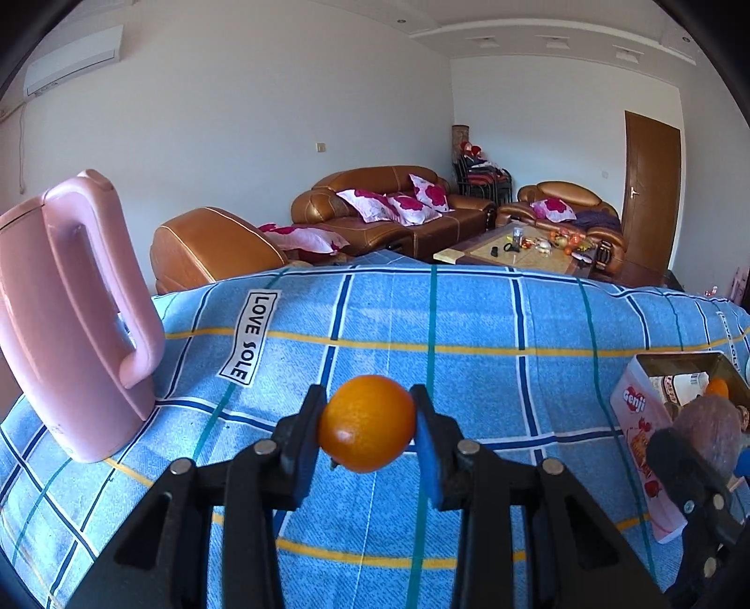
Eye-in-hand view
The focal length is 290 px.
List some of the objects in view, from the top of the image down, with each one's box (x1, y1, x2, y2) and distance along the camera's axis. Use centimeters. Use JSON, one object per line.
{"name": "brown leather sofa", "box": [291, 166, 496, 262], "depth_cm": 209.3}
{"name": "pink floral pillow", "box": [410, 174, 451, 213], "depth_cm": 264.8}
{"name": "brown leather sofa", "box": [497, 181, 627, 275], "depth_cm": 249.7}
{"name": "pink floral pillow", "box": [337, 189, 398, 223], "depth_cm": 199.0}
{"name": "pink floral pillow", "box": [388, 194, 441, 226], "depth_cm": 220.0}
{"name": "pink floral pillow", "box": [531, 198, 577, 223], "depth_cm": 247.1}
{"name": "brown leather sofa", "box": [150, 207, 289, 294], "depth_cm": 81.5}
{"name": "wooden coffee table", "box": [433, 221, 592, 277], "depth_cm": 145.4}
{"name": "pink floral pillow", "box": [259, 223, 350, 255], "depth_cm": 124.8}

